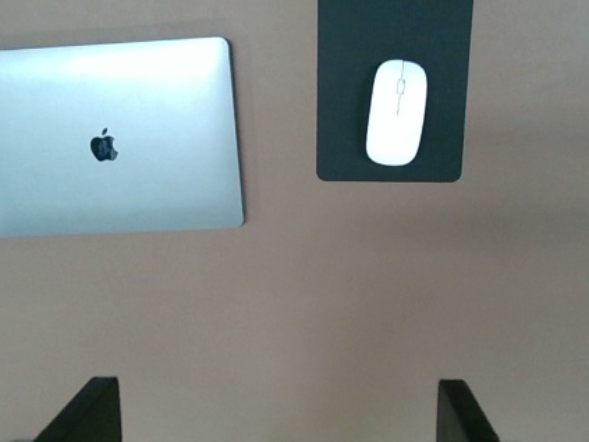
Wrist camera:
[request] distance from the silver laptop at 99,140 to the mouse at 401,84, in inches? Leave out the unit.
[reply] 13.4
